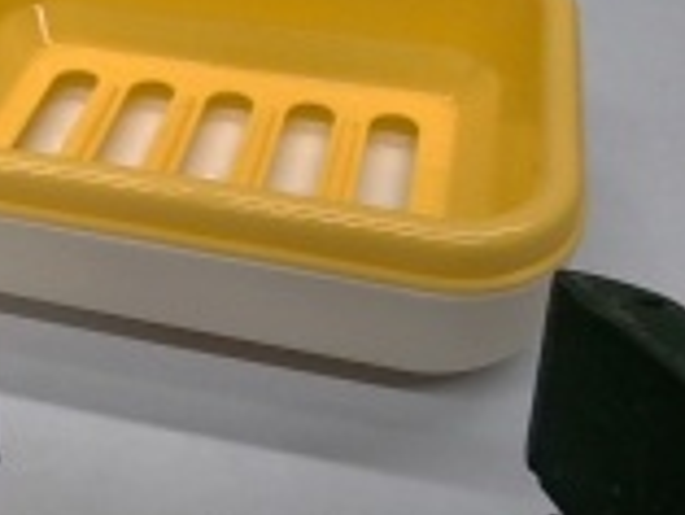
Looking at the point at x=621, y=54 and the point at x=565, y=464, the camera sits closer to the point at x=565, y=464.
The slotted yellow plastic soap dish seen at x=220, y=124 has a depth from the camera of 0.20 m.
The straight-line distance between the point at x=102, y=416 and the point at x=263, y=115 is 0.08 m.
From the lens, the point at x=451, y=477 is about 0.15 m away.
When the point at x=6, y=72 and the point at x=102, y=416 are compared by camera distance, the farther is the point at x=6, y=72.
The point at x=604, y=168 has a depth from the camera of 0.22 m.
